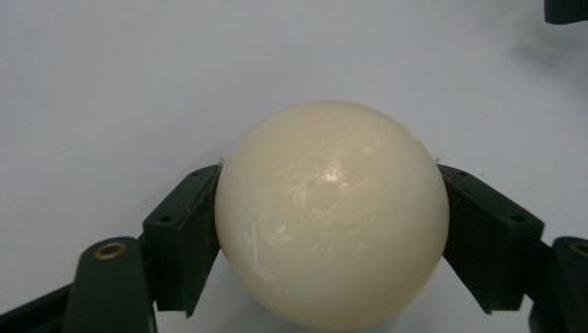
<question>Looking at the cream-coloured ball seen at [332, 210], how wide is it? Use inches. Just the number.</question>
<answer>2.4</answer>
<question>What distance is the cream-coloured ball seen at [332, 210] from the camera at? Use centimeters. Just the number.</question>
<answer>6.9</answer>
